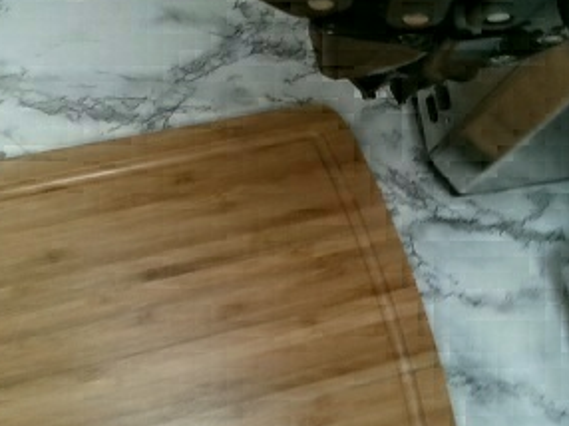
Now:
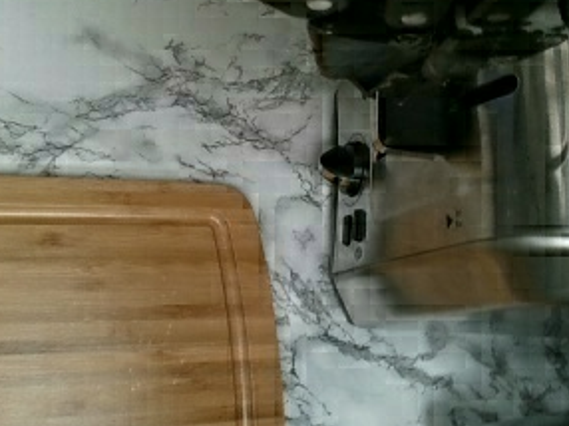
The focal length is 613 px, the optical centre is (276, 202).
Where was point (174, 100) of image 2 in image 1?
[251, 49]
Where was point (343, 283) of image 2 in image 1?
[439, 156]
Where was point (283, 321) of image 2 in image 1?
[394, 212]
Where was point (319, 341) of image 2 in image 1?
[430, 223]
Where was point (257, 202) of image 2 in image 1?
[344, 113]
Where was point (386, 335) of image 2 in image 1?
[492, 206]
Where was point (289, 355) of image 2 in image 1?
[407, 240]
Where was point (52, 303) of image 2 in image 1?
[197, 228]
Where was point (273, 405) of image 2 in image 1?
[403, 277]
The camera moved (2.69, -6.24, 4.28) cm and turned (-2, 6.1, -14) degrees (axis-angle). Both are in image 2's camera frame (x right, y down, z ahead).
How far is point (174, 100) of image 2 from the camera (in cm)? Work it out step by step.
In image 1: (251, 49)
Lens distortion: small
Corrected for the turn = (251, 49) rotated by (2, -6.1, 14) degrees = (226, 16)
Parallax in y = 16 − 100 = -84 px
Pixels from centre = 16 − 202 = -186 px
Depth = (focal length × move down − pixels from centre × move ahead) / parallax = (613 × (-6.24) − (-186) × 4.28) / (-84) = (-3825.12 − (-796.08)) / (-84) = -3029.04 / (-84) = 36.1 cm
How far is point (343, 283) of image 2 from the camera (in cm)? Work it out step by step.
In image 1: (439, 156)
Lens distortion: small
Corrected for the turn = (439, 156) rotated by (2, -6.1, 14) degrees = (380, 168)
Parallax in y = 168 − 283 = -115 px
Pixels from centre = 168 − 202 = -34 px
Depth = (focal length × move down − pixels from centre × move ahead) / parallax = (613 × (-6.24) − (-34) × 4.28) / (-115) = (-3825.12 − (-145.52)) / (-115) = -3679.6 / (-115) = 32.0 cm
